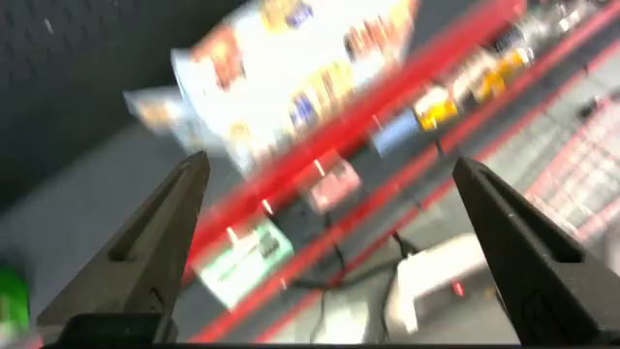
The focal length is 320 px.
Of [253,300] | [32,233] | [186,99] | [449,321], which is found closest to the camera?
[186,99]

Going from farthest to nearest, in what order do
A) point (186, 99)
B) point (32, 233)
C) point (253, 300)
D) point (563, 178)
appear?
point (563, 178)
point (253, 300)
point (32, 233)
point (186, 99)

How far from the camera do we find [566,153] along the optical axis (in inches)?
46.14

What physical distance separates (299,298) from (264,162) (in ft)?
2.678

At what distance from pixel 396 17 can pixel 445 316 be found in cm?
84.4

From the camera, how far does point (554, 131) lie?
48.69 inches

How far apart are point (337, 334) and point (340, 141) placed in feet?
3.029

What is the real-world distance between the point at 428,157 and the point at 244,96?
2.029ft

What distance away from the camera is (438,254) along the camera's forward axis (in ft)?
3.444

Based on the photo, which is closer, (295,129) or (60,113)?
(295,129)

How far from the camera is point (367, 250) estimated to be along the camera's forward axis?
1.062 metres

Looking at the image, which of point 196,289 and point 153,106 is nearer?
point 153,106

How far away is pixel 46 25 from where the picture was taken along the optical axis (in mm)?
381

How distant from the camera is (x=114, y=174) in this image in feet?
1.095

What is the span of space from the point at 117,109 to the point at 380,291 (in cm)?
97.2

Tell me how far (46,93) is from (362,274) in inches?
38.44

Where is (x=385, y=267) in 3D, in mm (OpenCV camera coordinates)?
(265, 303, 1104)

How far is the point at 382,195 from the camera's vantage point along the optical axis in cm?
72.5

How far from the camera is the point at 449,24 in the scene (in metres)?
0.339

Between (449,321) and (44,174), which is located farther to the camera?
(449,321)

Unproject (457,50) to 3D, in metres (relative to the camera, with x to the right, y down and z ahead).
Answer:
(0.166, -0.143, 0.354)

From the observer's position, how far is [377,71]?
296 mm

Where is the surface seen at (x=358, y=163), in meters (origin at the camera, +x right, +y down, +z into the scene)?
(0.116, -0.037, 0.739)
